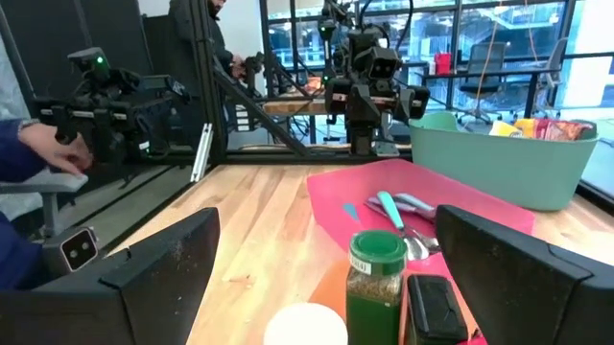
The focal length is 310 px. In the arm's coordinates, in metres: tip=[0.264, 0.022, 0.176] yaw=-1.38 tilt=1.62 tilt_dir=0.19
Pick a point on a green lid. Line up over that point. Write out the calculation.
Green lid: at (376, 270)
Going straight down, the gripper lands: below the image
Offset right in the image ≈ 0.030 m
Offset up in the image ≈ 0.092 m
Image right, in the arm's axes = (cos(yaw), sin(yaw)) = (cos(-1.38), sin(-1.38)) = (0.190, -0.982)
Image up, in the arm's axes = (-sin(yaw), cos(yaw)) = (0.982, 0.190)
Move = offset right · image right + offset up · image up = 0.030 · (0.190, -0.982) + 0.092 · (0.982, 0.190) = (0.096, -0.012) m
Target = tip + move = (0.264, 0.022) + (0.096, -0.012) = (0.360, 0.010) m
Distance to move = √(0.096² + (-0.012)²) = 0.097 m
Lined up already (within 0.02 m)? 0.097 ≥ 0.02, so no
